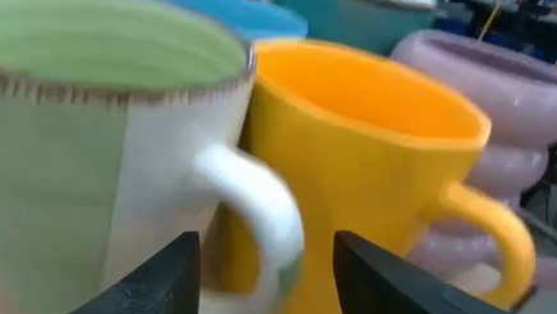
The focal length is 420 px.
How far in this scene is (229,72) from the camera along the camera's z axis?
0.122m

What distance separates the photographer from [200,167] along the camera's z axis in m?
0.102

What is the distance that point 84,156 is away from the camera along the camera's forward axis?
0.291 feet

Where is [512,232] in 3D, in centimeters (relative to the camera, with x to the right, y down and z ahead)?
(6.7, 2.2, 12.7)

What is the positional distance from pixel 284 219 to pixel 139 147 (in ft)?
0.125

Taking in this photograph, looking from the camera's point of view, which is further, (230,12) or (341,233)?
(230,12)

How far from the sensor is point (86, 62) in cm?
12.9

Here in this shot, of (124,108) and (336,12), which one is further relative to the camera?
(336,12)

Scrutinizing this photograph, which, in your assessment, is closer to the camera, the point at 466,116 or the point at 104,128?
the point at 104,128

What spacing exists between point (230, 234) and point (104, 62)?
0.076 metres

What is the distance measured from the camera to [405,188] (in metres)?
0.127

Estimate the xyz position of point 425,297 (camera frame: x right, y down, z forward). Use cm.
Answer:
(2.4, 2.3, 7.1)

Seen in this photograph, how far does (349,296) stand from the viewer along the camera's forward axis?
0.315ft

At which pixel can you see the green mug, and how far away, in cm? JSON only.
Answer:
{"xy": [70, 134], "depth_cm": 8.5}

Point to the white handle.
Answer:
(255, 243)

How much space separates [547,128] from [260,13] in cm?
14.5

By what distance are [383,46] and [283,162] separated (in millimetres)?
130

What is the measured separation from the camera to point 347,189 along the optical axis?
12.7cm

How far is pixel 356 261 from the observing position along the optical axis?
0.092 m
